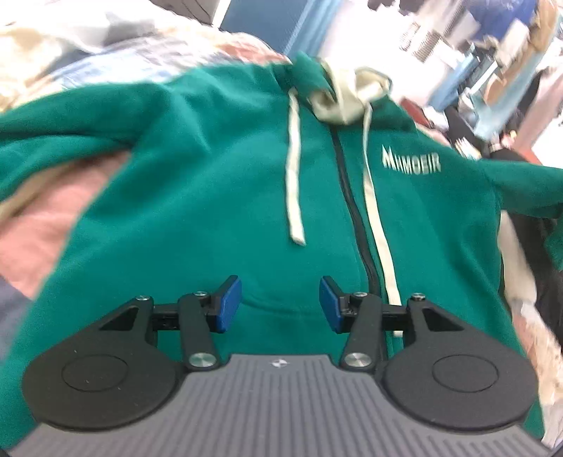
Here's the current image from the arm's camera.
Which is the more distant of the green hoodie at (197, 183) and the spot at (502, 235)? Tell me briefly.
the spot at (502, 235)
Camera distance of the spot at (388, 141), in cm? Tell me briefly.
I'd estimate 41.3 centimetres.
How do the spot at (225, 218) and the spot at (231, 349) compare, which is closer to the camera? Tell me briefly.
The spot at (231, 349) is closer to the camera.
